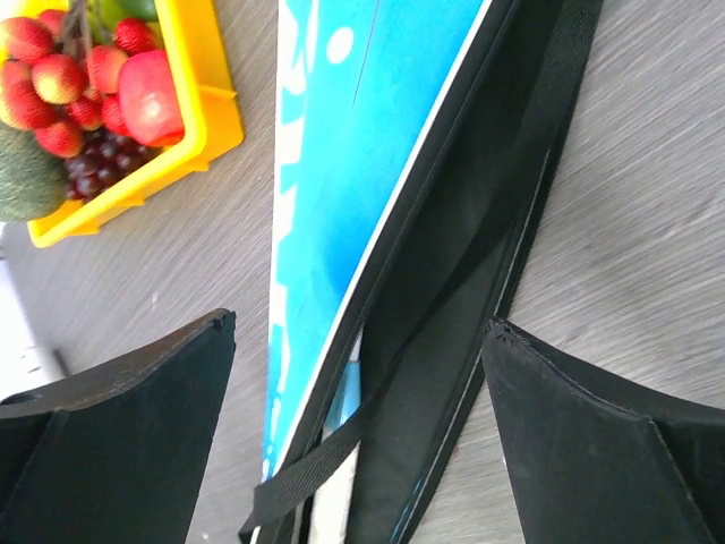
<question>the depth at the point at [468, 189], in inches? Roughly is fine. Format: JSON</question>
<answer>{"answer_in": 10}</answer>
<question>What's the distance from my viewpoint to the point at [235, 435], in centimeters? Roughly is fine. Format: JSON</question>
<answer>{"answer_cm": 46}</answer>
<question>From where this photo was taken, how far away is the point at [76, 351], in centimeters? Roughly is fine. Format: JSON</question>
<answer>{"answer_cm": 68}</answer>
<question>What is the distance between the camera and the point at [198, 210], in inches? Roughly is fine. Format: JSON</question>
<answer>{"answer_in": 17}</answer>
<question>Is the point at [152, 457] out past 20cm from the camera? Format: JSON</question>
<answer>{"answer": false}</answer>
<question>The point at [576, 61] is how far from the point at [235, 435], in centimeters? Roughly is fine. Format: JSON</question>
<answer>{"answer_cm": 44}</answer>
